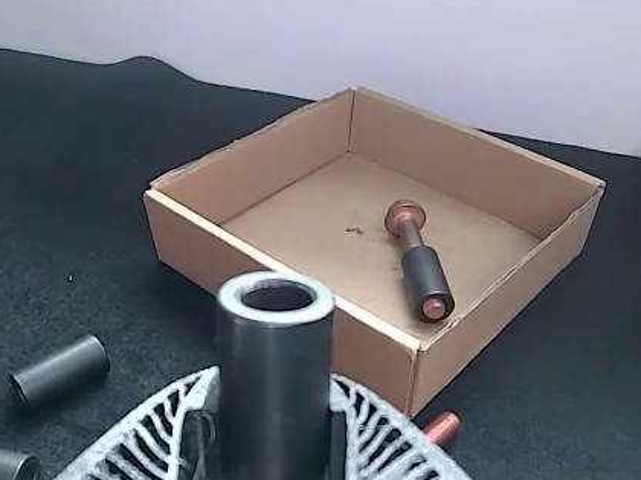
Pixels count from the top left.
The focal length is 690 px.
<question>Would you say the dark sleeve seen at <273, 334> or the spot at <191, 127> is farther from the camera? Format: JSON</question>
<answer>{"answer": "spot at <191, 127>"}</answer>
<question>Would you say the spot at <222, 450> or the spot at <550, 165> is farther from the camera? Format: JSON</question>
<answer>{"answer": "spot at <550, 165>"}</answer>
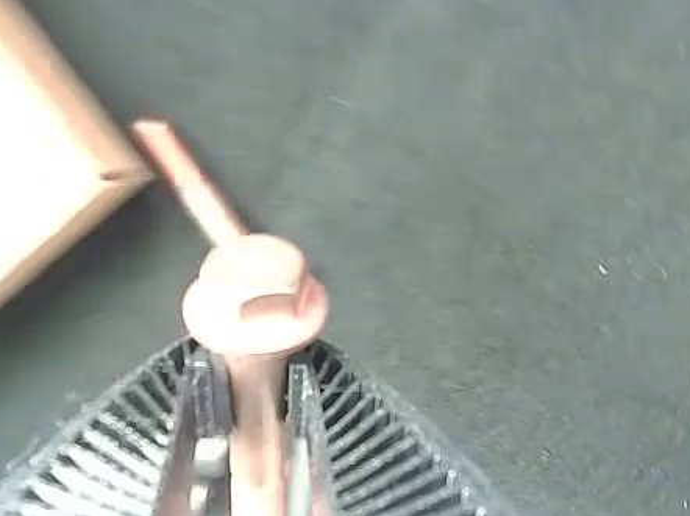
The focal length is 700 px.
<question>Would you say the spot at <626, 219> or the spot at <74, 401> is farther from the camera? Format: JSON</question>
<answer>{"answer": "spot at <74, 401>"}</answer>
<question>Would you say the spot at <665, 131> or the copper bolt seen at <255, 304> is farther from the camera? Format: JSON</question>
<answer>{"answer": "spot at <665, 131>"}</answer>
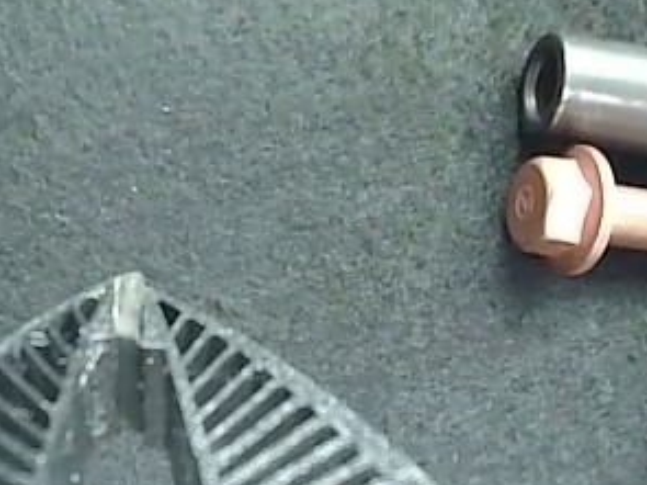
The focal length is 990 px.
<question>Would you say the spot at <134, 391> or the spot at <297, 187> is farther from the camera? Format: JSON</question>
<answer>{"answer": "spot at <297, 187>"}</answer>
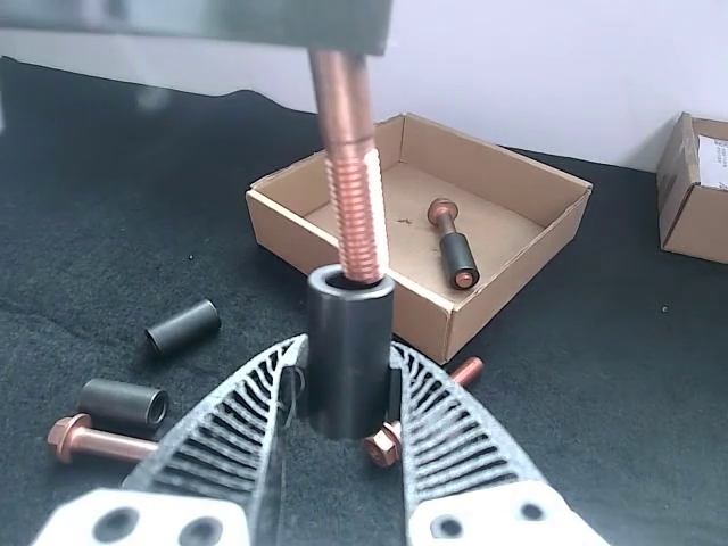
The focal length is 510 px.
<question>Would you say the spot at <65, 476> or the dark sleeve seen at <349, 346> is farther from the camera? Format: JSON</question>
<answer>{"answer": "spot at <65, 476>"}</answer>
